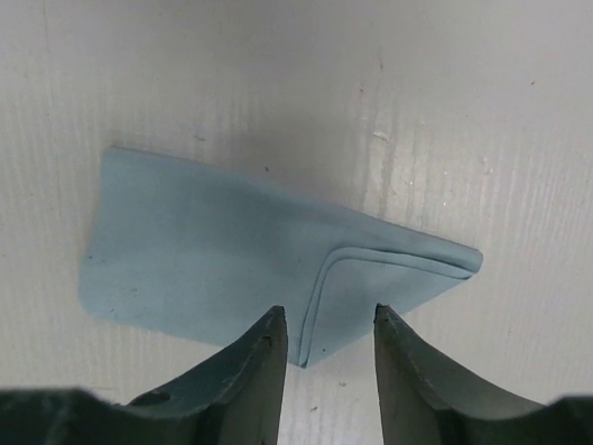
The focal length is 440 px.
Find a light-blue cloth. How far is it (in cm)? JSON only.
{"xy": [200, 247], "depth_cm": 16.8}
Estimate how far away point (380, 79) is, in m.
0.15
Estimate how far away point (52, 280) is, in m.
0.17
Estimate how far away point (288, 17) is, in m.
0.14
